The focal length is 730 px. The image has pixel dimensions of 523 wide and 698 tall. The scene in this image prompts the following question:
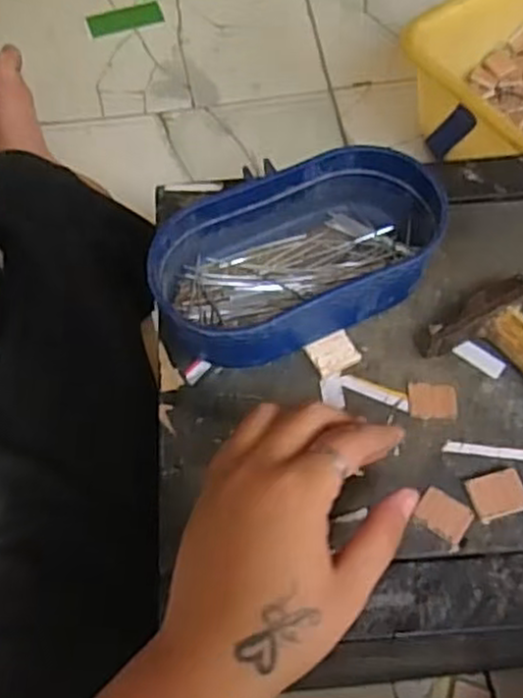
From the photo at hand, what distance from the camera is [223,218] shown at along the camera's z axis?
400 millimetres

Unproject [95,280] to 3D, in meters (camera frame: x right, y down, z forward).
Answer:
(-0.131, -0.054, 0.570)

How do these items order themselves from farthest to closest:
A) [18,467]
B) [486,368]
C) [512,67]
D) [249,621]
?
1. [512,67]
2. [18,467]
3. [486,368]
4. [249,621]

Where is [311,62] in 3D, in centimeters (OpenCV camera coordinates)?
(5.4, -31.4, 80.6)

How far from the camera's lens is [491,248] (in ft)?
1.395

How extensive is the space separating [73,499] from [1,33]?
604 millimetres

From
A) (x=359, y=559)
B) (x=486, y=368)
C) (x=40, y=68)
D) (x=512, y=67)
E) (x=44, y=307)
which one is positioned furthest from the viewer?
(x=40, y=68)

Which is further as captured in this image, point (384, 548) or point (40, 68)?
point (40, 68)

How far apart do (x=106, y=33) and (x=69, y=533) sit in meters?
0.615

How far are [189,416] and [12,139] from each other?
389 mm

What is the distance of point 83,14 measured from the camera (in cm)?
84.6

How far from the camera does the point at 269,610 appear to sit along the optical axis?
26.3 cm

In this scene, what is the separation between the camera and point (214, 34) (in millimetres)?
834

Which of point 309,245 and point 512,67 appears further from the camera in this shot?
point 512,67

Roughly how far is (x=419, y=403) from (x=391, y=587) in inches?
3.67

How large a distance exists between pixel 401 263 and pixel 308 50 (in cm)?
53.0

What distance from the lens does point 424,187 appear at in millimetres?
393

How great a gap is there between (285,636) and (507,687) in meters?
0.309

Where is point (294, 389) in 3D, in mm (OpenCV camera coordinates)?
(17, 21, 382)

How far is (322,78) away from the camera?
2.603ft

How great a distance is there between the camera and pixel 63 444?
486 millimetres

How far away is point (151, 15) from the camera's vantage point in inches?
33.41
